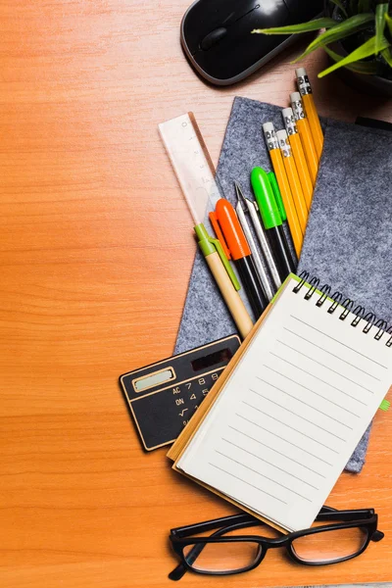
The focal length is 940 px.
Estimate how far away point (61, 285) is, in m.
0.638
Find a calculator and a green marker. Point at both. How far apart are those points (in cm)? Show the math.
Calculator: at (173, 390), depth: about 63.4 cm
Green marker: at (271, 221), depth: about 63.4 cm
Offset across the image: about 13.1 cm
Depth offset = 63.4 - 63.4 = 0.0 cm
Total distance = sqrt(offset across the image^2 + depth offset^2) = sqrt(13.1^2 + 0.0^2) = 13.1 cm
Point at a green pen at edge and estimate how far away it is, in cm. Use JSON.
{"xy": [224, 278], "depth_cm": 63.2}
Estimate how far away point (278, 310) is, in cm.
62.3
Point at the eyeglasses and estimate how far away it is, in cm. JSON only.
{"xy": [255, 548], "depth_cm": 64.0}
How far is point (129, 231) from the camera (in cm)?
64.0
